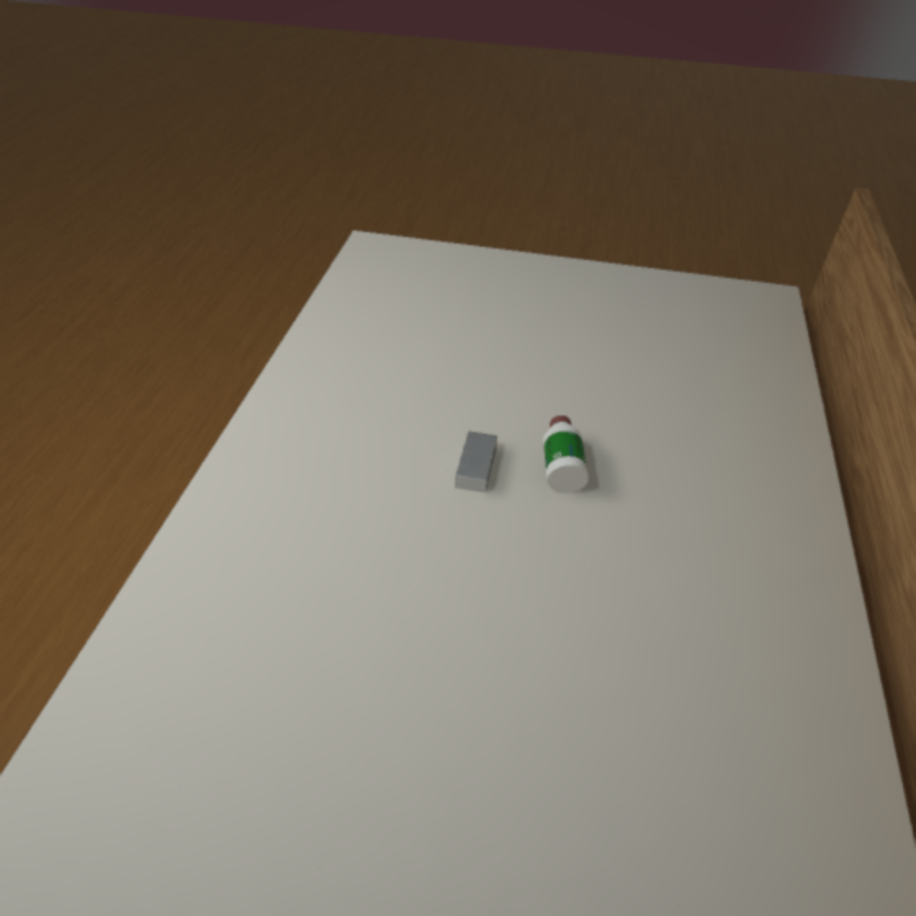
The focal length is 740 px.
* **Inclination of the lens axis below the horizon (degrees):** 45
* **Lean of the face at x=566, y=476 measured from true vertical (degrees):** 0
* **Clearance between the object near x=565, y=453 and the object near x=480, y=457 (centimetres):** 6
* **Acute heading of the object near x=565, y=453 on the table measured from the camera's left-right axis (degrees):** 89
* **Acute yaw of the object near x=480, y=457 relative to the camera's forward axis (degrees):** 10
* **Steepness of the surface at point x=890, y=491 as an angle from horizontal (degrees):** 90
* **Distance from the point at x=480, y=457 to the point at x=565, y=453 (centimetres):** 11
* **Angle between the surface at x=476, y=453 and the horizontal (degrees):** 0
